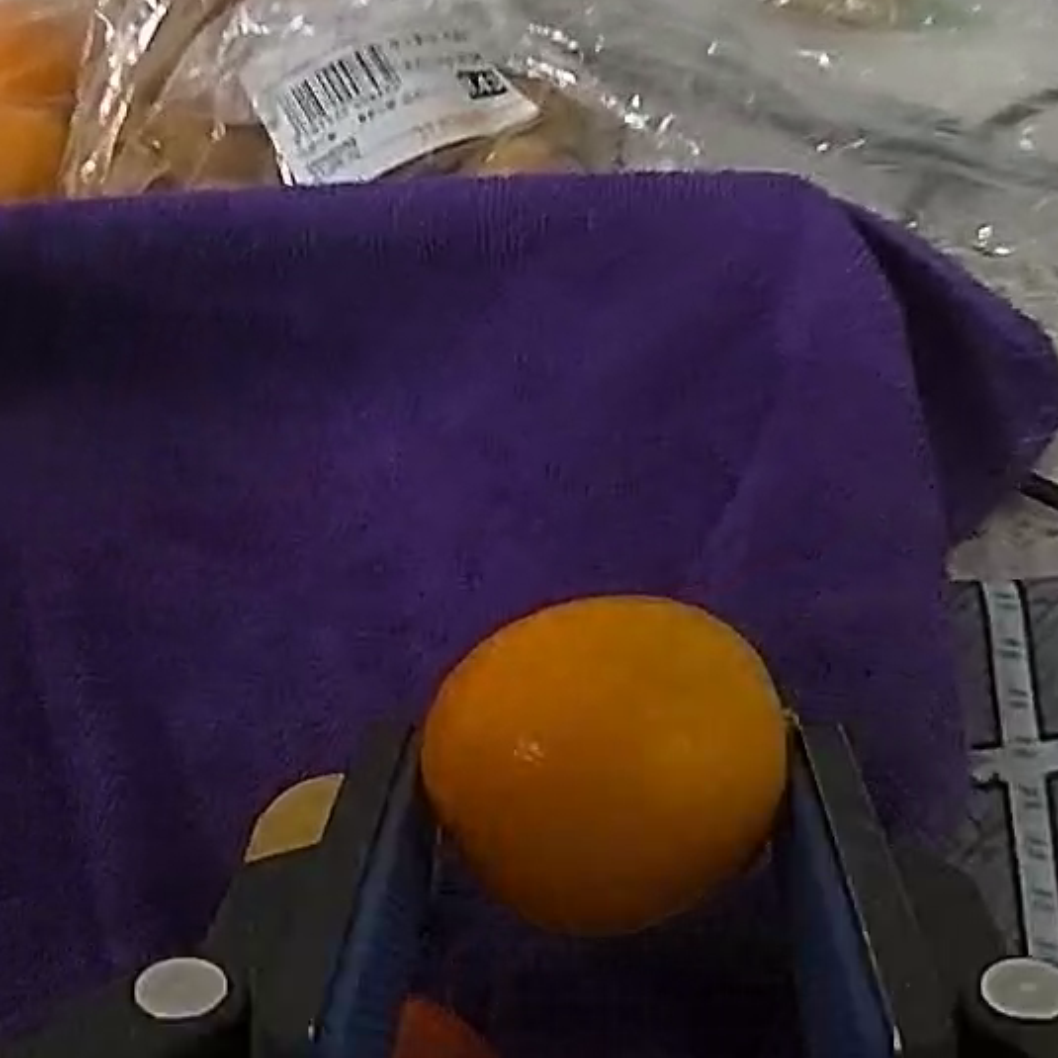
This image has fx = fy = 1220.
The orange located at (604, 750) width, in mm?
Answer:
About 33 mm.
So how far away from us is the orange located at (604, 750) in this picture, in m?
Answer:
0.102 m from the camera.
